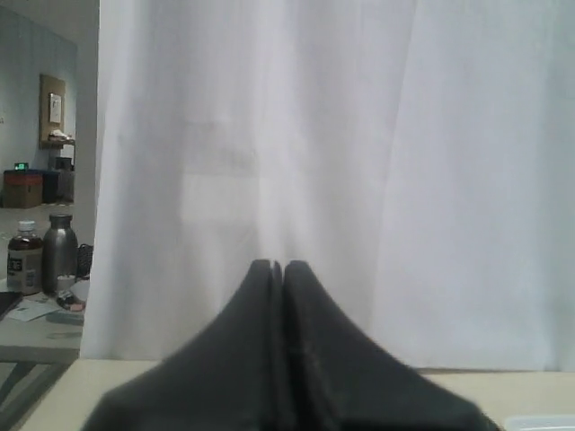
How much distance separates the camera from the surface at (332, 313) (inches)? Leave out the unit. 3.4
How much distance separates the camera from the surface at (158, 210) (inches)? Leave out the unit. 25.9
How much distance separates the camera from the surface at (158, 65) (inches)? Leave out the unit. 25.0
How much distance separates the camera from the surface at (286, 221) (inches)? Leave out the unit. 26.7
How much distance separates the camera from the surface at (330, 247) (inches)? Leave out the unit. 27.2
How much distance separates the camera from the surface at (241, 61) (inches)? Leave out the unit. 25.4
